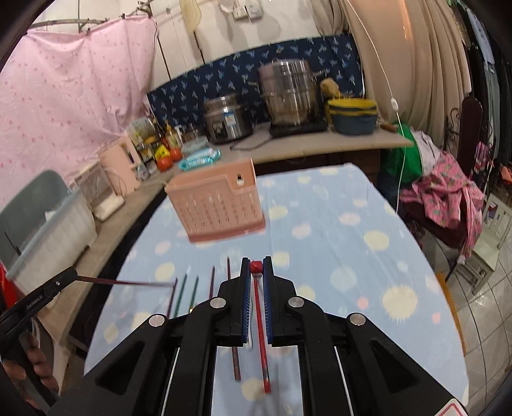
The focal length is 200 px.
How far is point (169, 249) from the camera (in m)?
0.454
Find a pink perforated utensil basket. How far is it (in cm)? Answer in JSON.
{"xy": [216, 201], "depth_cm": 39.3}
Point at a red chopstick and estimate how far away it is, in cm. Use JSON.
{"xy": [235, 366], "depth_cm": 21.7}
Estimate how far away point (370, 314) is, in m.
0.233
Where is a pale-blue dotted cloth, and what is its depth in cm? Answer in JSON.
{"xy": [333, 236], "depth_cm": 37.5}
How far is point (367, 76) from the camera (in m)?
0.801
